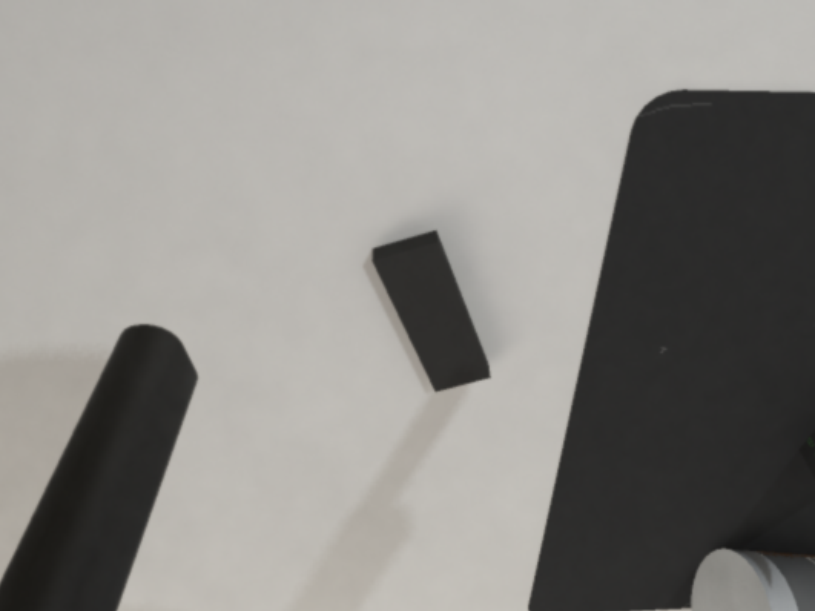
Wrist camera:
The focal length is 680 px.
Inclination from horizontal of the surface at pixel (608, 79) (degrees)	0
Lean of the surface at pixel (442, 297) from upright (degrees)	90
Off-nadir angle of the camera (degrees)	40
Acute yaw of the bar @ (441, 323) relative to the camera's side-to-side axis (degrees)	71
